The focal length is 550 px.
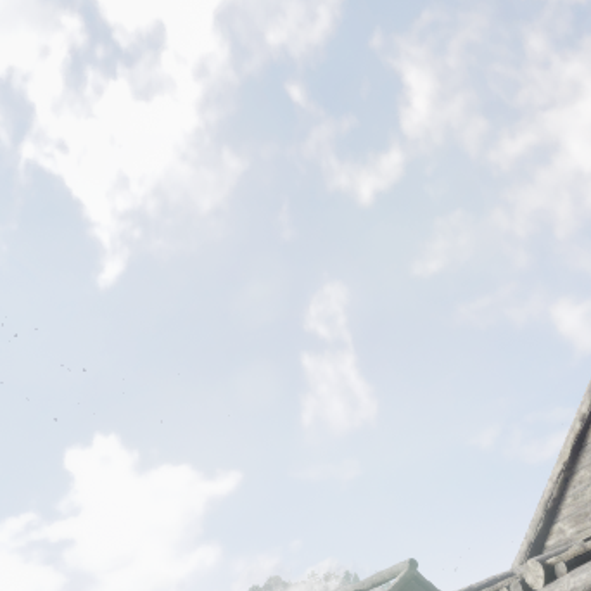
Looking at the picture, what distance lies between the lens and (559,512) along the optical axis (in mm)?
11146

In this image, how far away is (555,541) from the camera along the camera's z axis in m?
11.1

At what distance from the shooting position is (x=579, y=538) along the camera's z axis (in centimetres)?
1063

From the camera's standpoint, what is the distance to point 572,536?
10763 millimetres

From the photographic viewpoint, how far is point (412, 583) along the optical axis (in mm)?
18985

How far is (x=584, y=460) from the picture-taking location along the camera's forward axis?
10959 millimetres
